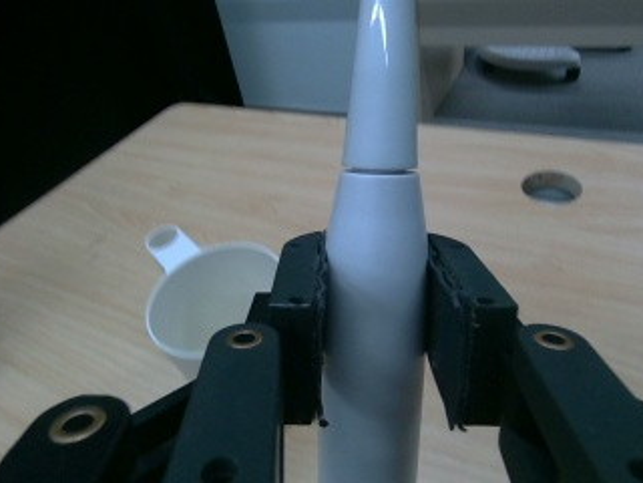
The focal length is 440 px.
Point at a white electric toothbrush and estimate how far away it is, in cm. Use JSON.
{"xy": [374, 234], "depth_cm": 9.0}
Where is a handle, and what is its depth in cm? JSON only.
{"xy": [171, 246], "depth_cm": 26.1}
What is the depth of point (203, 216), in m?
0.444
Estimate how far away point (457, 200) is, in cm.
39.6
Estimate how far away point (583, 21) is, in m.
1.147
